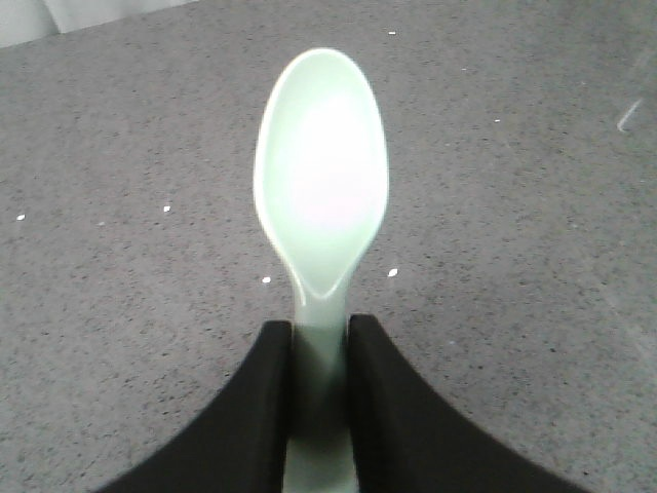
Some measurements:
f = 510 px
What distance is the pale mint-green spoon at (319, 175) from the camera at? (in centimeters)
13.7 centimeters

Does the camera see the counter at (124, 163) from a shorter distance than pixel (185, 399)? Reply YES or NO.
NO

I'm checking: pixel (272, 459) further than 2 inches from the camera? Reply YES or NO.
YES

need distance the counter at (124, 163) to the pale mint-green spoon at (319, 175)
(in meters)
0.394 meters

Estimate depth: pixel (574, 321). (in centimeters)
40.0 centimeters

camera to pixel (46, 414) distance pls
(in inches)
14.7 inches

